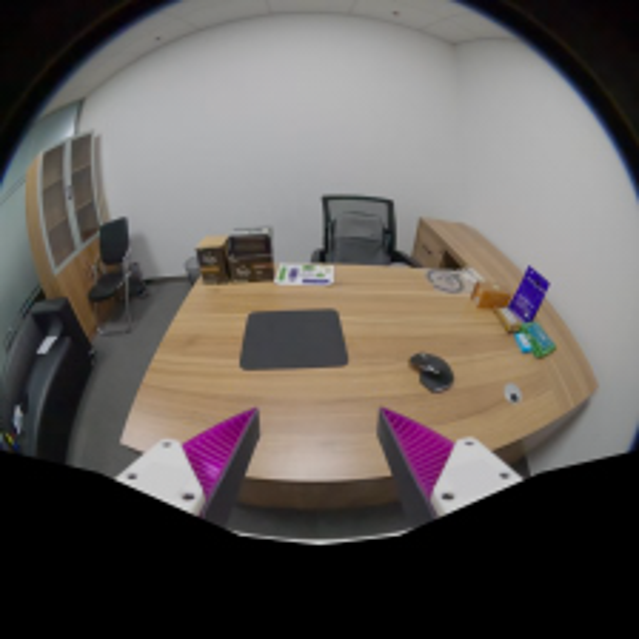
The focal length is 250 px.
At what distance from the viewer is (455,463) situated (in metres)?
0.081

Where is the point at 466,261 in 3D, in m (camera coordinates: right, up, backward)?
(0.722, 0.284, -1.056)

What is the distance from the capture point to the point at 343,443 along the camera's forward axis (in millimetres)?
426

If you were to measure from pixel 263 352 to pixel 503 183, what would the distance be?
169.0 cm

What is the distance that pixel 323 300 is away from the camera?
762 millimetres

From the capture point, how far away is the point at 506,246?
119.7 centimetres

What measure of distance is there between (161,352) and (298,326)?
387 millimetres

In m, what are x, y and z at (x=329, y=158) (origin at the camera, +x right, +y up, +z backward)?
(0.071, 1.189, -1.579)

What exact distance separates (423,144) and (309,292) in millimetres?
1668

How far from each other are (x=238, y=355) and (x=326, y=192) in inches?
63.12

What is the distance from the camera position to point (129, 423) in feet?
1.309

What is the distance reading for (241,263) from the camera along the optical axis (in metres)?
0.777

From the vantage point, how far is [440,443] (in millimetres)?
103

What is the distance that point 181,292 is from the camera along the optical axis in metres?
2.043

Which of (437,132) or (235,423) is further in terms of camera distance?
(437,132)

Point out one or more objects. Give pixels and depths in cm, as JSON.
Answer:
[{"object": "dark grey mouse mat", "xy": [292, 340], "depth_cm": 62.4}, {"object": "purple box", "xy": [532, 289], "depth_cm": 65.8}, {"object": "small black mouse", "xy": [432, 369], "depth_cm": 51.2}, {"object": "wooden desk", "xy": [201, 377], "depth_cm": 52.4}, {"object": "black office chair", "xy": [358, 226], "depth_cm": 122.9}]

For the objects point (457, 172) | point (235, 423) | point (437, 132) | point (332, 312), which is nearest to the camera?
point (235, 423)

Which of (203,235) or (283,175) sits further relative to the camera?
(203,235)
